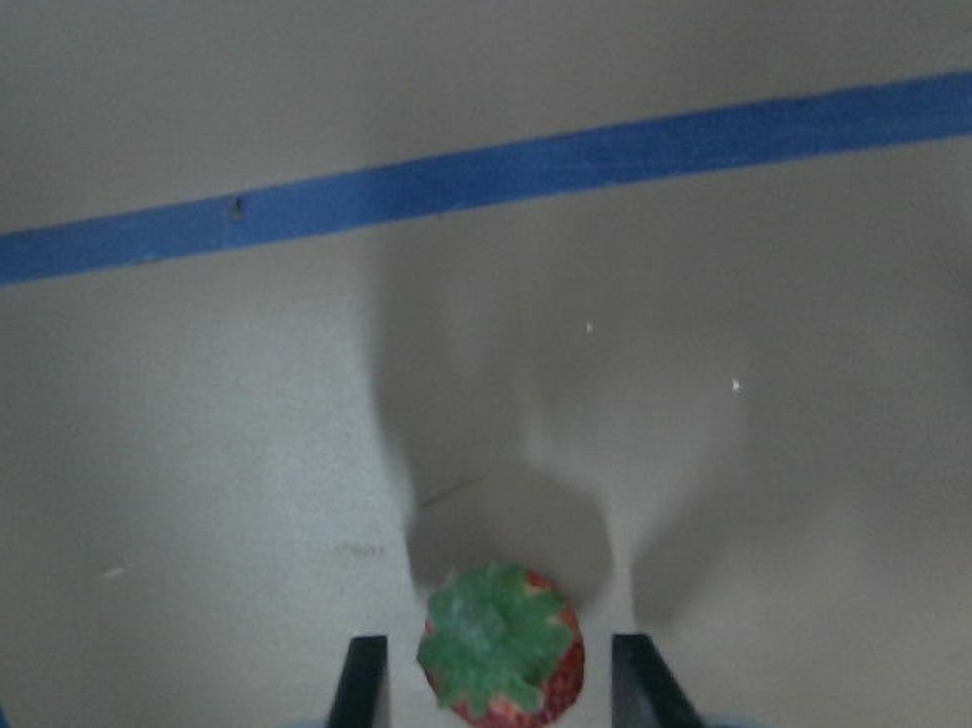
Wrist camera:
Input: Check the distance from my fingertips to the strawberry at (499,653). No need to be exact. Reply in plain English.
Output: The gap between the jaw tips and the strawberry at (499,653) is about 3 cm.
